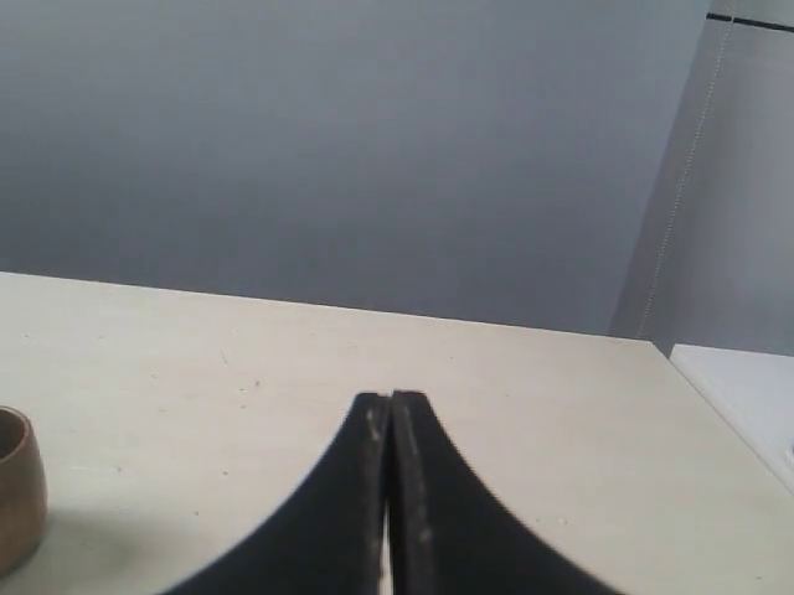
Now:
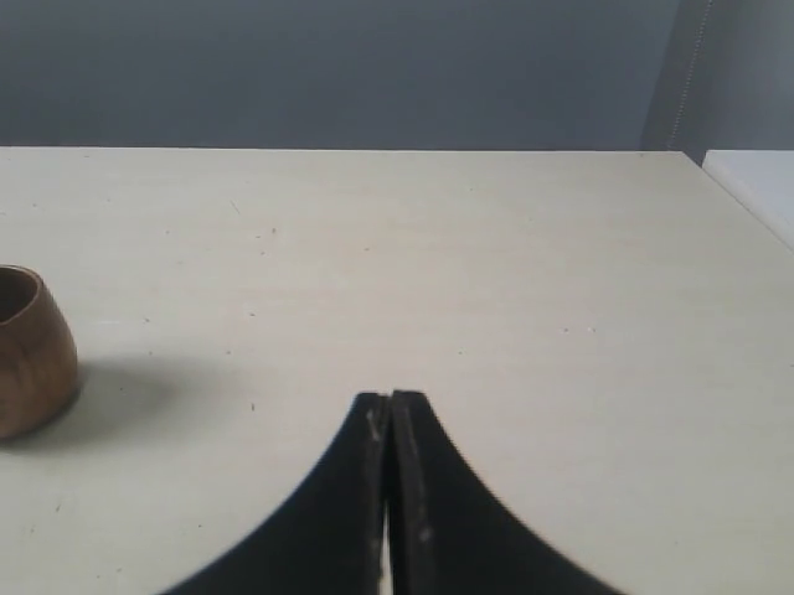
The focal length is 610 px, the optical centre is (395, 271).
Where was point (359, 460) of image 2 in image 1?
on the gripper
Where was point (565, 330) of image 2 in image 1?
[536, 517]
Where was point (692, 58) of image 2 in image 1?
[658, 256]
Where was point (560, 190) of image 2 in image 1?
[535, 369]
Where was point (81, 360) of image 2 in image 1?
[49, 509]
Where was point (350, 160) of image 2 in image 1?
[338, 320]
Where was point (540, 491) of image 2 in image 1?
out of view
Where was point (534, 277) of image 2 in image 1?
[507, 456]
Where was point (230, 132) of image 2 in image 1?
[224, 278]
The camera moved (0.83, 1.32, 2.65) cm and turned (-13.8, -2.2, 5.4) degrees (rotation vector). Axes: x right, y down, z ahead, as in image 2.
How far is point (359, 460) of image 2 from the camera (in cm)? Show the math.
In image 1: it moves with the camera, so can't triangulate
Estimated depth ≈ 8.8 cm
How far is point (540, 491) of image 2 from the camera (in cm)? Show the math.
In image 1: out of view, so can't triangulate
Estimated depth ≈ 31.4 cm
